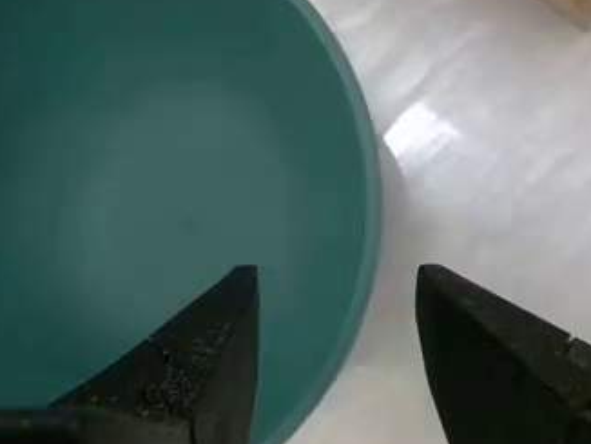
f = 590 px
| the dark green bowl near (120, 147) left/right of gripper | left |
| remaining fingertip advance to the dark green bowl | 112 mm |
